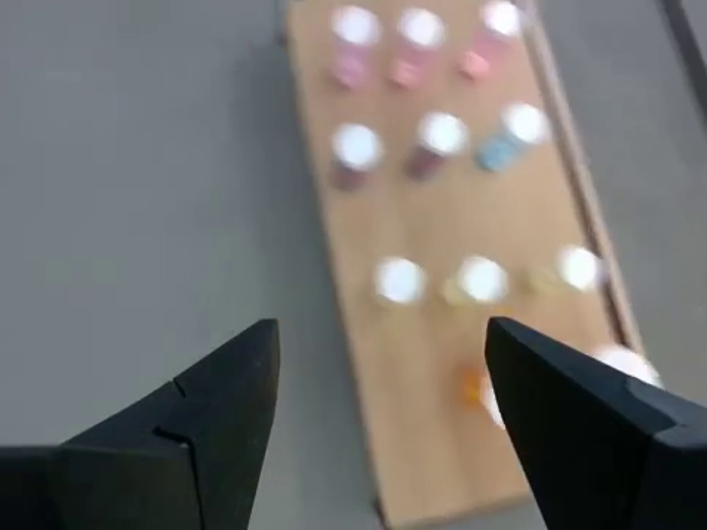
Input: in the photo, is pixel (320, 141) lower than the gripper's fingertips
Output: No.
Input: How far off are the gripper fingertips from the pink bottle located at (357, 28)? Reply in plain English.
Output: Approximately 26.4 centimeters.
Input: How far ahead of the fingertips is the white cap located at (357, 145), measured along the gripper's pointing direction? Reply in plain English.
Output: Approximately 20.6 centimeters.
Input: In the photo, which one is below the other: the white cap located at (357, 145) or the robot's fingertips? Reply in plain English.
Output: The robot's fingertips appear below the white cap located at (357, 145) in the photo.
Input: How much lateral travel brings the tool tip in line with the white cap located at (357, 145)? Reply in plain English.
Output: From here, 0.6 centimeters to the left.
